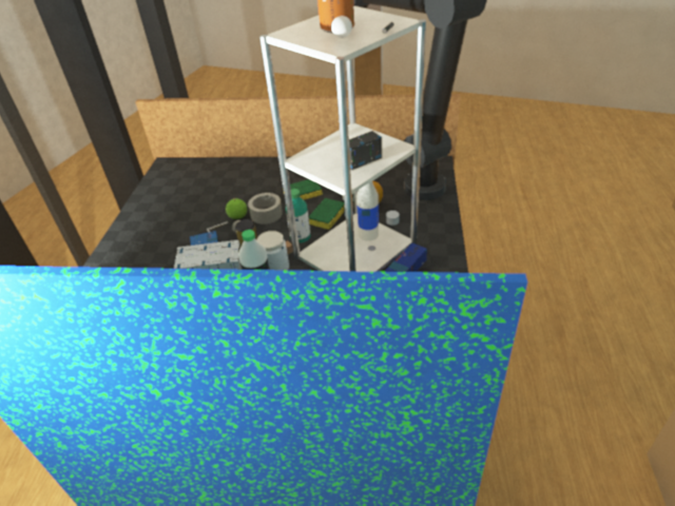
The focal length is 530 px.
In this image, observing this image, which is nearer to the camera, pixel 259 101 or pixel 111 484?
pixel 111 484

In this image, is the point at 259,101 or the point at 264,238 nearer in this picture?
the point at 264,238

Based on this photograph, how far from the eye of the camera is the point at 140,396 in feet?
3.744

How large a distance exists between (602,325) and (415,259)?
1506 mm

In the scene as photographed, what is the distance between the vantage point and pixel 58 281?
92.4 cm

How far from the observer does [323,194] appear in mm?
1753

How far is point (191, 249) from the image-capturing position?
1470mm

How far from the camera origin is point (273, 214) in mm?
1638

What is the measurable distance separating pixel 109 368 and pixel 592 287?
7.707 feet

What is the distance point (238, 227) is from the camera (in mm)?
1423

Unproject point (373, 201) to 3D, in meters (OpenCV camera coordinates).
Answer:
(0.100, -0.141, 1.451)

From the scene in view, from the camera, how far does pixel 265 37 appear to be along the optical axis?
1109 millimetres

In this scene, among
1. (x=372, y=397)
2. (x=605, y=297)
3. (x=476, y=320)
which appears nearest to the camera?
(x=476, y=320)

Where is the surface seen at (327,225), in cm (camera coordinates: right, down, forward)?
(-3.0, -8.5, 159.6)

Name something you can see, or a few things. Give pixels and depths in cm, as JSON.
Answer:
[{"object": "sponge", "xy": [307, 189], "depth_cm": 173.7}, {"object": "bottle", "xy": [300, 216], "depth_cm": 150.7}, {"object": "box", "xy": [365, 149], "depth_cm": 124.7}]

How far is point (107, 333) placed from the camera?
39.65 inches

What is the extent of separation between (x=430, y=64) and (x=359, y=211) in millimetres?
437

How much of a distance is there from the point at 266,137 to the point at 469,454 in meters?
1.265
